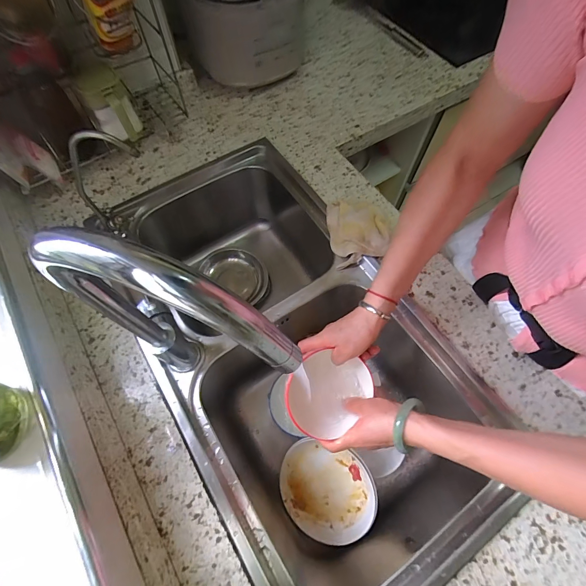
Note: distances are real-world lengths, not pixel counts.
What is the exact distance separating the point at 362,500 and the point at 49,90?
844 mm

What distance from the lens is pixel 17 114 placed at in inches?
21.41

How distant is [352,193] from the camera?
63.4 centimetres

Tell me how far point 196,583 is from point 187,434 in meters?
0.16

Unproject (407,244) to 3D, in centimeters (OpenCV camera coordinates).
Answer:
(14.3, -6.1, 40.2)

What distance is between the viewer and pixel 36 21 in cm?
43.7

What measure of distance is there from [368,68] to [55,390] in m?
0.92

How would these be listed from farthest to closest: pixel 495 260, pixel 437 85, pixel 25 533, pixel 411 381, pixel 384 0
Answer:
1. pixel 384 0
2. pixel 437 85
3. pixel 411 381
4. pixel 495 260
5. pixel 25 533

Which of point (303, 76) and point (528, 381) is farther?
point (303, 76)

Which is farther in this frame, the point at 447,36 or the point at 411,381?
the point at 447,36

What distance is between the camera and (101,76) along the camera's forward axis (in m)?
0.56

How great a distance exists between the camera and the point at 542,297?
0.33 m

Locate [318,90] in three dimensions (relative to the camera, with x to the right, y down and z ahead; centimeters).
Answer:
(6.1, -48.6, 77.1)

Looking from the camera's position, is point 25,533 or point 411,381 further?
point 411,381

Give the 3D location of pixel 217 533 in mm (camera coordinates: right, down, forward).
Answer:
(-94, 298, 400)

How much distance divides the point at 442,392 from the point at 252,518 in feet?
1.41

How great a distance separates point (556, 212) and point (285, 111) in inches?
24.26

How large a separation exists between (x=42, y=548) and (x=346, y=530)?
429 millimetres

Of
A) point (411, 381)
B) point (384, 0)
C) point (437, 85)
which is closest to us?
point (411, 381)

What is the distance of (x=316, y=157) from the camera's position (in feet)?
2.20

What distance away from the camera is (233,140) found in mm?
692

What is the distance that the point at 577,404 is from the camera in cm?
46.5

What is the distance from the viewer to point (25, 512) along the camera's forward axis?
0.32 metres
